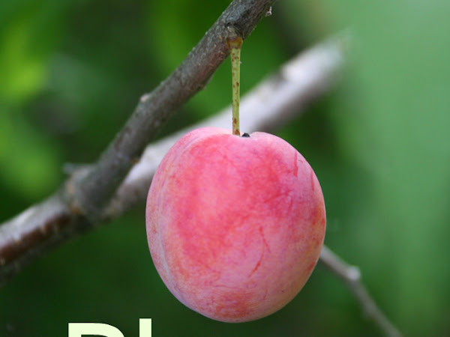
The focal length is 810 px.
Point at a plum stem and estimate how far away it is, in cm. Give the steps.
Pixel: (235, 74)
Endpoints: (234, 27), (237, 135)
Size in the image = √((237 - 234)² + (135 - 27)²) = 108 px
Physical size ≈ 1.8 cm
Distance = focal length · physical size / size in the image = 810 · 1.8 / 108 = 13.5 cm
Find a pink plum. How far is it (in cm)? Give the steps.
Pixel: (234, 223)
Endpoints: (222, 129), (246, 320)
Size in the image = √((246 - 222)² + (320 - 129)²) = 193 px
Physical size ≈ 3.2 cm
Distance = focal length · physical size / size in the image = 810 · 3.2 / 193 = 13.4 cm
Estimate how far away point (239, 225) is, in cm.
12.9
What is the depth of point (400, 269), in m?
0.107
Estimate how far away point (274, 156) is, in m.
0.134
